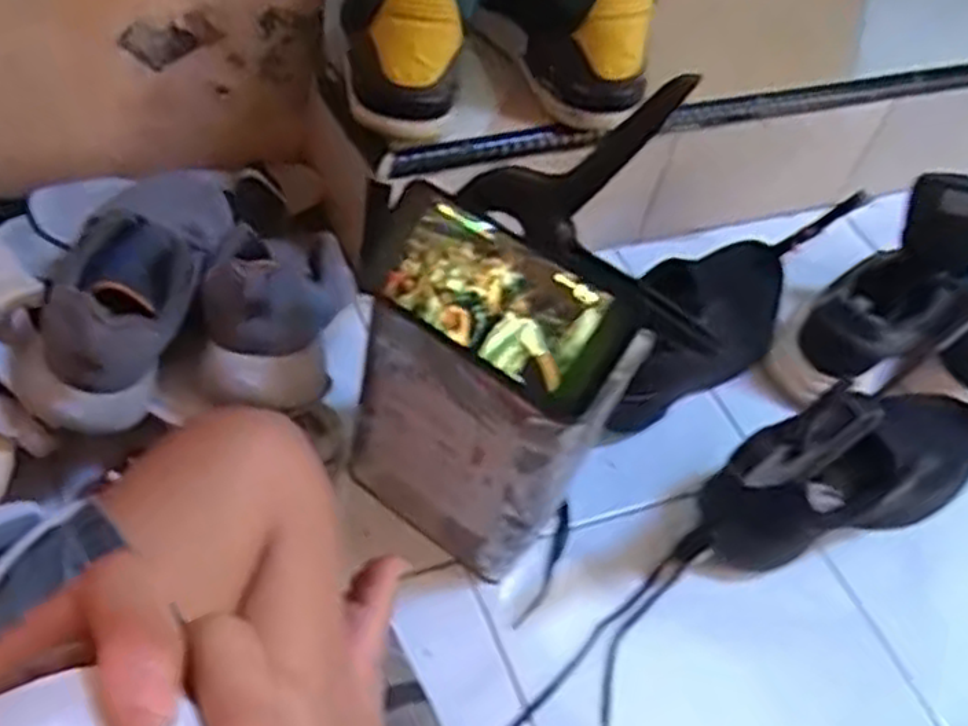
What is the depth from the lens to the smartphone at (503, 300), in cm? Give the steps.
Edge pixels: (389, 211), (616, 364)
True span parallel to the image plane ≈ 16.9 cm
Apparent span = √((616 − 389)² + (364 − 211)²) = 274 px
Focal length ≈ 890 px
Distance from the camera = focal length × true span ÷ apparent span = 890 × 16.9 ÷ 274 = 54.9 cm
